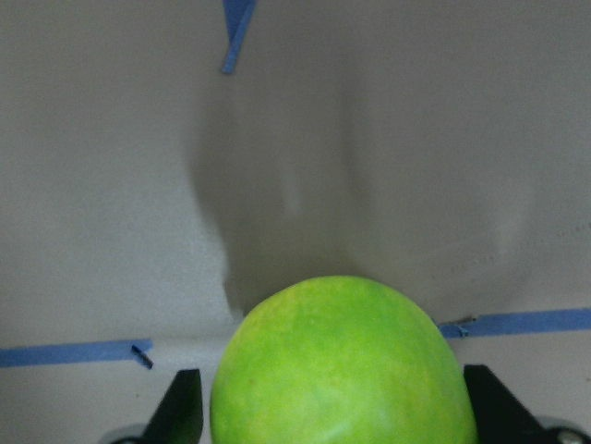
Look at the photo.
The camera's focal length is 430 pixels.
Checking: how far is pixel (374, 210) from my camera right now? Answer in a sentence.
Answer:
From the lens, pixel (374, 210) is about 142 millimeters away.
How far is pixel (354, 407) away from pixel (346, 221)? Answer in a sentence.
Answer:
Pixel (354, 407) and pixel (346, 221) are 58 millimeters apart.
Give me the depth of pixel (493, 191). Answer in a sentence.
Answer:
Relative to the camera, pixel (493, 191) sits at a depth of 137 millimeters.
How far into the scene is pixel (80, 264), counting from the camera? Answer in a sentence.
Answer:
The estimated depth of pixel (80, 264) from the camera is 157 millimeters.
pixel (49, 291) vs pixel (354, 407), which is further away
Answer in a sentence.
Answer:
Between pixel (49, 291) and pixel (354, 407), the object deeper in the scene is pixel (49, 291).
